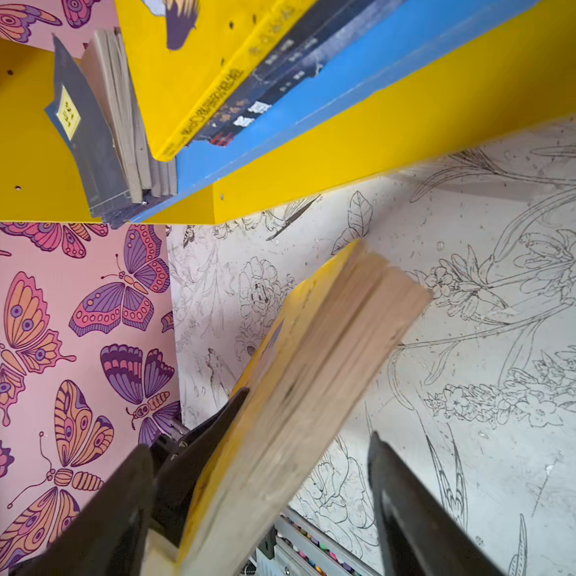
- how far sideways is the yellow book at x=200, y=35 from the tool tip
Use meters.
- left 0.02 m
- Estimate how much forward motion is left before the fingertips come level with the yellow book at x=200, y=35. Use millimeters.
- 108 mm
